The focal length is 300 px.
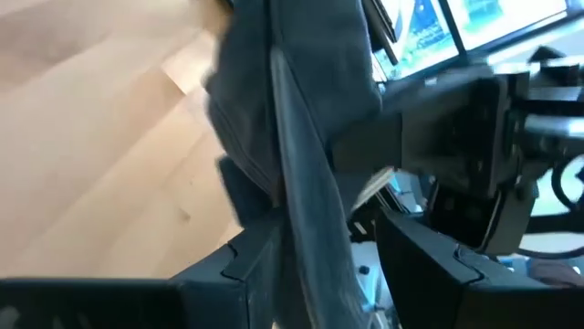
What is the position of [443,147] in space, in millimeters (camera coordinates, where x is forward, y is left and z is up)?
(154, -78, 10)

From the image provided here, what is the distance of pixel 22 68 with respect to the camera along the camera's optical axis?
0.797 ft

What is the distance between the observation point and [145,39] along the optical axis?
336mm

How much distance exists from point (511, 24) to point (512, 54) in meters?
0.280

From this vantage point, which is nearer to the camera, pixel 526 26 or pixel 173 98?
pixel 173 98

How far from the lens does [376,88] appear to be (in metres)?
0.147

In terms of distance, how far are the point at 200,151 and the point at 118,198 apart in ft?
0.357

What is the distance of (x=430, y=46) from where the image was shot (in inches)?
115.25

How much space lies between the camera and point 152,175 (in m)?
0.308

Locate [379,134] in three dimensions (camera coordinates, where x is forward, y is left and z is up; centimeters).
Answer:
(14.4, -4.1, 1.6)

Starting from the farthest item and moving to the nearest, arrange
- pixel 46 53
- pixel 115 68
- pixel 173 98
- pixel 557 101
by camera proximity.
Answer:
pixel 173 98, pixel 115 68, pixel 46 53, pixel 557 101

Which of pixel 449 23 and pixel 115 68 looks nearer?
pixel 115 68

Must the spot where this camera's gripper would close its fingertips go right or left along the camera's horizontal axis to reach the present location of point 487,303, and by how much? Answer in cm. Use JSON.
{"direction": "right", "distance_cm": 1.9}

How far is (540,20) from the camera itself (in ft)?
8.133

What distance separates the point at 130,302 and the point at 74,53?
1.081 ft

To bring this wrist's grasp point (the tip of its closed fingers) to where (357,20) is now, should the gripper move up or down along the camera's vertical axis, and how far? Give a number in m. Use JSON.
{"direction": "up", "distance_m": 0.086}

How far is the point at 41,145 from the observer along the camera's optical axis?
0.241m

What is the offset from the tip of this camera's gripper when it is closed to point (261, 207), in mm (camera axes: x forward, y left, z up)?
(54, 28, -3)

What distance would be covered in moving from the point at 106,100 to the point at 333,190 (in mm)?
264

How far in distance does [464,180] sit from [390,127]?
0.051m

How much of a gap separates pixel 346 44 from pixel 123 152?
25.1 cm

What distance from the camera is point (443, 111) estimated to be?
0.145 m

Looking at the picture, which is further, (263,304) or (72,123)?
(72,123)

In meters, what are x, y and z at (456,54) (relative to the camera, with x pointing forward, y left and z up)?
(2.841, -1.573, 1.095)

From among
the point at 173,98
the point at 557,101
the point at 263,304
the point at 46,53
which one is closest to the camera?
the point at 263,304

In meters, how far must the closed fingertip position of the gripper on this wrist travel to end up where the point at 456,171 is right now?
0.089

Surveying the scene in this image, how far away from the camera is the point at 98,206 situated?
0.263 m
